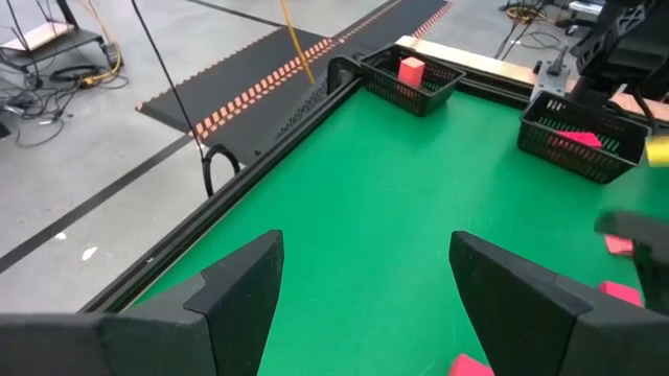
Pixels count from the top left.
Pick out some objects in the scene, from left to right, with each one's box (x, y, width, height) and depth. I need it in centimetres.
black plastic basket: [361, 45, 104, 72], 63.9 cm
red block: [398, 57, 26, 32], 55.5 cm
black plastic basket: [517, 92, 132, 92], 49.7 cm
red block: [558, 132, 44, 16], 49.1 cm

